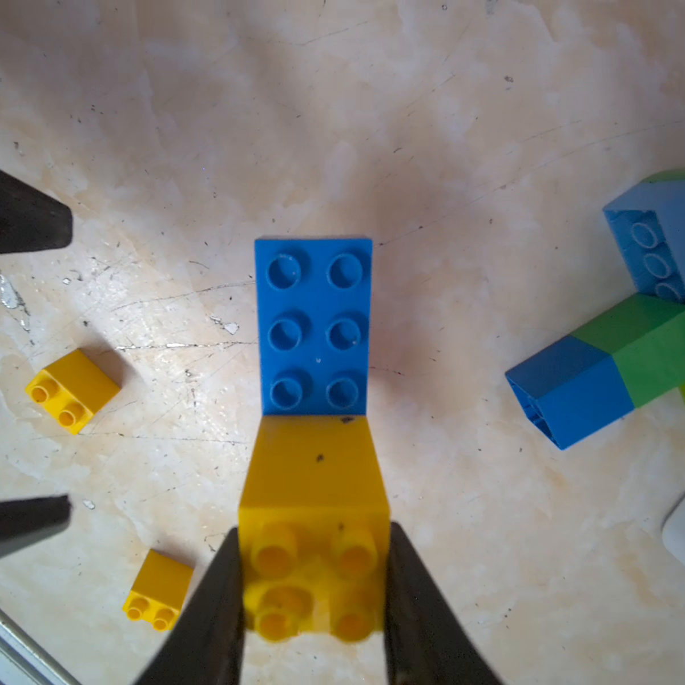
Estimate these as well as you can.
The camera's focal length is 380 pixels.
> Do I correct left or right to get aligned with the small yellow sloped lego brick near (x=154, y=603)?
Left
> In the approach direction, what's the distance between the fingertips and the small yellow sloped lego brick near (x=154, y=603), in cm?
Roughly 7.1 centimeters
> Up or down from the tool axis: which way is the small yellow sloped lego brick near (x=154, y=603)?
Down
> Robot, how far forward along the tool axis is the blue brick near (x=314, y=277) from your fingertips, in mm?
Roughly 36 millimeters
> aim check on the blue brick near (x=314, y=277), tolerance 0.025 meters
No
